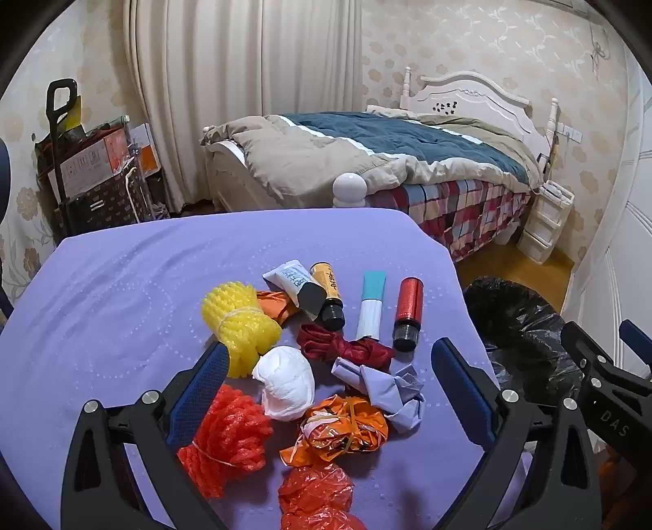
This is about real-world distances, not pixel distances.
* **direct distance the point at column 222, row 462–the point at column 221, row 135:** 1276 mm
* **camera-to-point at column 222, row 462 distance:** 89 mm
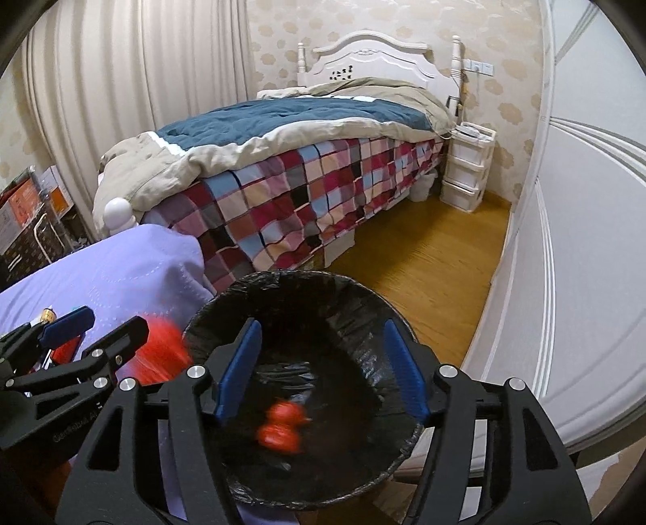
* **direct distance the point at column 231, row 169–the point at column 430, row 254:** 1039 mm
* **camera-to-point at column 430, row 254 distance:** 1191 mm
